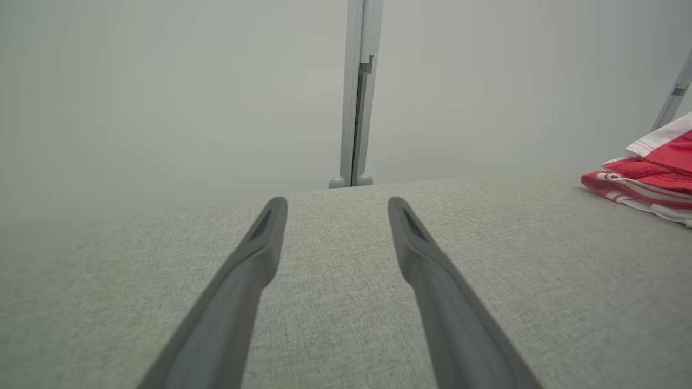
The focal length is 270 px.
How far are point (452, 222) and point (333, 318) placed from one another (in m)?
0.148

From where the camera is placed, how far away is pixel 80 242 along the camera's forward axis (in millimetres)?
213

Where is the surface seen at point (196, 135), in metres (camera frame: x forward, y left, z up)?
(0.498, 0.282, 0.093)

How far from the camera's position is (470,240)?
0.729 feet

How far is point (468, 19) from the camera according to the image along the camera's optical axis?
1.767ft

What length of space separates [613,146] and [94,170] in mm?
1407

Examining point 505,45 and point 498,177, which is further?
point 505,45

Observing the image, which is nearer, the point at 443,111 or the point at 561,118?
the point at 443,111

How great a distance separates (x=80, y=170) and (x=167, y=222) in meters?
0.394

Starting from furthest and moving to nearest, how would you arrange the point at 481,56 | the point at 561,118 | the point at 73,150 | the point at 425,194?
the point at 561,118 > the point at 481,56 > the point at 73,150 > the point at 425,194

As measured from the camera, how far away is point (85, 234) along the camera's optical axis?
0.735 feet

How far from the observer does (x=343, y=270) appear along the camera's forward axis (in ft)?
0.613

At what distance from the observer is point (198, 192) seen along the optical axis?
54.8 cm

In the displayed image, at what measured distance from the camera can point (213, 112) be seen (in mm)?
489

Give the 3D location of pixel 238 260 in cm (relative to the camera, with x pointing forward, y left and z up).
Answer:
(7.3, 3.0, -2.1)

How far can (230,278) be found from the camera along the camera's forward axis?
0.068 metres

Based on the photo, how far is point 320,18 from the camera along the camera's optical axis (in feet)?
1.536

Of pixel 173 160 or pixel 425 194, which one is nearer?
pixel 425 194

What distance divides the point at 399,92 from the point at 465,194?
0.345 meters

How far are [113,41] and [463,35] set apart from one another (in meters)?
0.637

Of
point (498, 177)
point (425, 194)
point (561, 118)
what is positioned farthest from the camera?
point (561, 118)

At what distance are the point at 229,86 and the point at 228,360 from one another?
1.666 ft

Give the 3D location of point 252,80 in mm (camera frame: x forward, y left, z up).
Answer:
(482, 170, 191)
